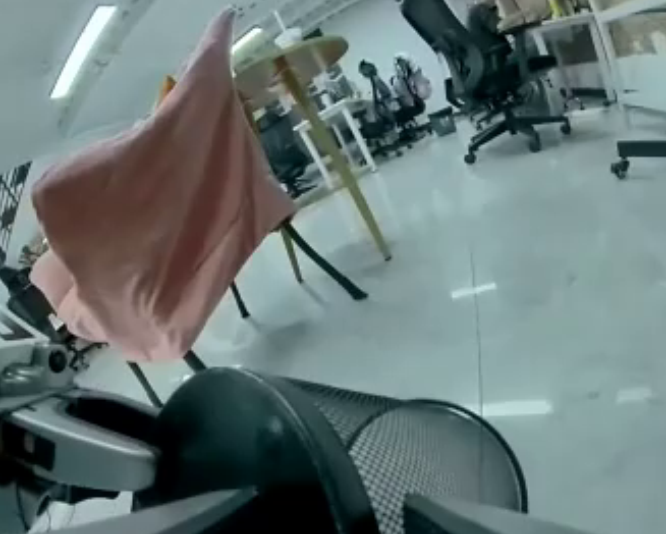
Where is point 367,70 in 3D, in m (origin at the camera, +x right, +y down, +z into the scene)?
(0.429, -2.574, 3.888)

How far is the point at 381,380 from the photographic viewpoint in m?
0.554

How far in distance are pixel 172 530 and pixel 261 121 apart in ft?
13.724

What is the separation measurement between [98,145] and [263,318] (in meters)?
0.795

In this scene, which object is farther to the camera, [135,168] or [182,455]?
[135,168]

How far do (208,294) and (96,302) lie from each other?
0.207 m

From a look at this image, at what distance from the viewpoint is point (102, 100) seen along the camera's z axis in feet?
9.964

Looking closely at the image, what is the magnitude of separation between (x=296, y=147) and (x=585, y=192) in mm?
3141

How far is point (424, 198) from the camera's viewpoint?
5.029 ft

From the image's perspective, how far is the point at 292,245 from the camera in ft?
4.191

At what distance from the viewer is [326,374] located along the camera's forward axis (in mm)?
652

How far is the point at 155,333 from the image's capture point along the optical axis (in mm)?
535

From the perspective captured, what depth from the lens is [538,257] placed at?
0.667 m

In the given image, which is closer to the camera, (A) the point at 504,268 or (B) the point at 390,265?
(A) the point at 504,268

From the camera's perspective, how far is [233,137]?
0.665m

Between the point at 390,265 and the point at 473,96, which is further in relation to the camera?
the point at 473,96

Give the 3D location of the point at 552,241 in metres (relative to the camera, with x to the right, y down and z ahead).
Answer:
(0.551, -0.090, 0.701)
